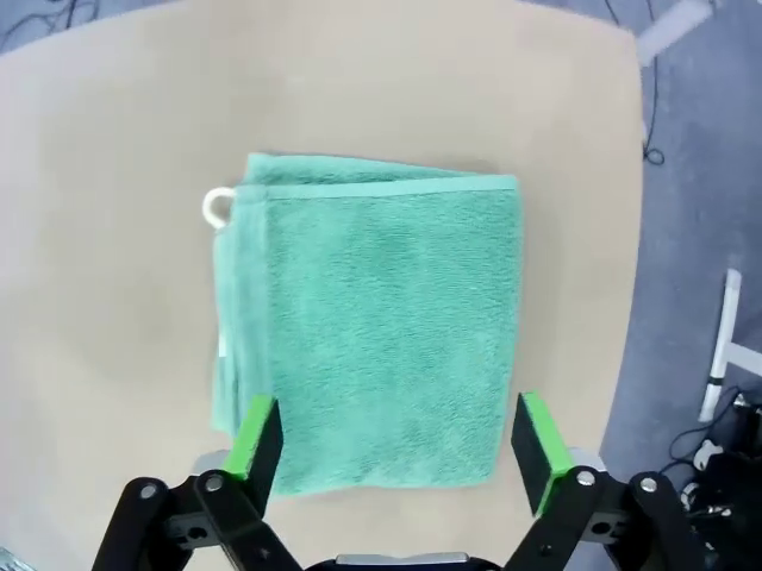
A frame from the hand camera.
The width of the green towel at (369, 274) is 169 millimetres.
